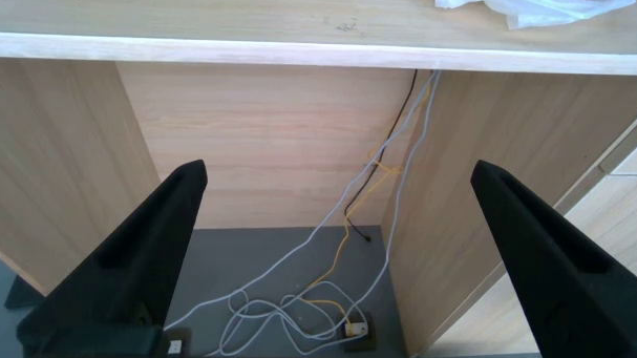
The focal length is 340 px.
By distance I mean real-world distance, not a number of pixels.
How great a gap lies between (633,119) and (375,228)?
967mm

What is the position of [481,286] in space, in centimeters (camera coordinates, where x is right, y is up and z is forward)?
(31.7, -20.8, 68.3)

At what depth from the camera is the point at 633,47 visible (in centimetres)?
28.4

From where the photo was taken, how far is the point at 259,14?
27.0 centimetres

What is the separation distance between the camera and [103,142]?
29.52 inches

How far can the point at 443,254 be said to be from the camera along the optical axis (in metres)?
0.834

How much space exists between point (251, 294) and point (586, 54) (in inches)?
42.50

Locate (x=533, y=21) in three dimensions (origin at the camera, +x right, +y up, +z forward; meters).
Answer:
(0.176, 0.129, 0.290)

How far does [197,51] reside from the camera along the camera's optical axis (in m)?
0.229

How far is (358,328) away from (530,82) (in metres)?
0.845

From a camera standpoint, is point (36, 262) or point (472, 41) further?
point (36, 262)

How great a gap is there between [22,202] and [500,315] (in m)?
0.902

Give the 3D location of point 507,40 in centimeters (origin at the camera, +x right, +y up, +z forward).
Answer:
(14.6, 10.7, 27.4)

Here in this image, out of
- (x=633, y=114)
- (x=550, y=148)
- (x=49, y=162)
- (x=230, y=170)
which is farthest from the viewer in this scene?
(x=230, y=170)

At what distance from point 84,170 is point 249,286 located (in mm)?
647

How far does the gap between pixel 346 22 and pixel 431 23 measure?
7.0 cm

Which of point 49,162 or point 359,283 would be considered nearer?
point 49,162

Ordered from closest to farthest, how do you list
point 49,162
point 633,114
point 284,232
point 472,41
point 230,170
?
point 472,41, point 633,114, point 49,162, point 230,170, point 284,232

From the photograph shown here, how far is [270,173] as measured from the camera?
1095 mm

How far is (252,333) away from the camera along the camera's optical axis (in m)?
1.072

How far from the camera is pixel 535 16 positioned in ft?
0.957

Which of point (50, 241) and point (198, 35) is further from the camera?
point (50, 241)

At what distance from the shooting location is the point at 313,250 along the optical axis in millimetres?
1251
